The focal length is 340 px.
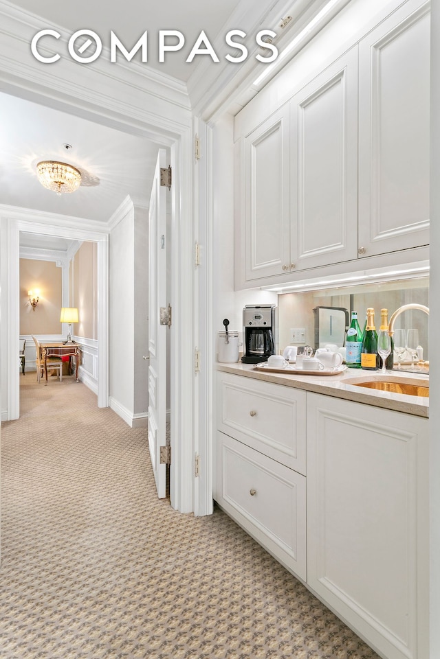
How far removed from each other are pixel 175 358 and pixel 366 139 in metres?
1.42

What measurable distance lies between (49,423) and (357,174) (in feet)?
13.0

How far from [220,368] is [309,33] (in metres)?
1.69

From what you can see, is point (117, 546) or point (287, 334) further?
point (287, 334)

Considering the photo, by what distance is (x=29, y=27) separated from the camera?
4.86 feet

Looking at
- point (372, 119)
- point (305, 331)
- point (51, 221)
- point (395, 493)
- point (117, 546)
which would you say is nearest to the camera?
point (395, 493)

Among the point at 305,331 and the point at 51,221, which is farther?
the point at 51,221

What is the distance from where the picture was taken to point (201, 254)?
1.95 meters

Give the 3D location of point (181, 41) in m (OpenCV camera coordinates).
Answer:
(-0.18, -1.39, 1.63)

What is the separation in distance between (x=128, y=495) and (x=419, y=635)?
1745mm

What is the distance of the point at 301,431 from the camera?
1358mm

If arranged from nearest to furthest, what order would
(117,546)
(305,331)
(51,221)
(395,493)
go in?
(395,493) → (117,546) → (305,331) → (51,221)

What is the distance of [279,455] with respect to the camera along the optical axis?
1484 mm

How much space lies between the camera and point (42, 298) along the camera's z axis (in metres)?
8.19

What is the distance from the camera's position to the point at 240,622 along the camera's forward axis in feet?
4.08

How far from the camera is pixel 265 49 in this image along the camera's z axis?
4.76 feet

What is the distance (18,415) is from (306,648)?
397 centimetres

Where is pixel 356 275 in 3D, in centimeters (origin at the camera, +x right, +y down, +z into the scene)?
(65, -26, 161)

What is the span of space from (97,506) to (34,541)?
1.32 feet

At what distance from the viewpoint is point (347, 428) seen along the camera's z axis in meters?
1.16

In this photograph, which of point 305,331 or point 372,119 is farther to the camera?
point 305,331

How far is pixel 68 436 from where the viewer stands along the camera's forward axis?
11.2 feet

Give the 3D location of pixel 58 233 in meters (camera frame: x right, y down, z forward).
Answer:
(-2.06, -1.24, 4.33)
